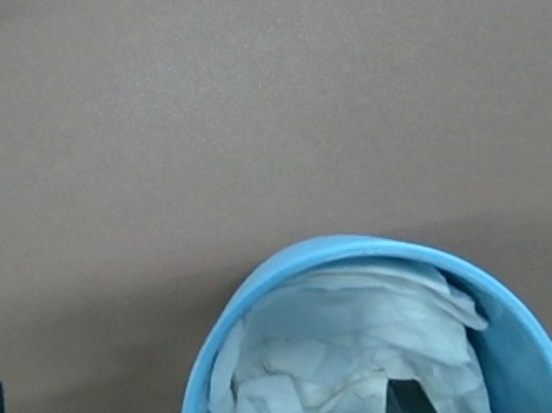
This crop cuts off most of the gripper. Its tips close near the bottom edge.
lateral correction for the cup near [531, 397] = Right.
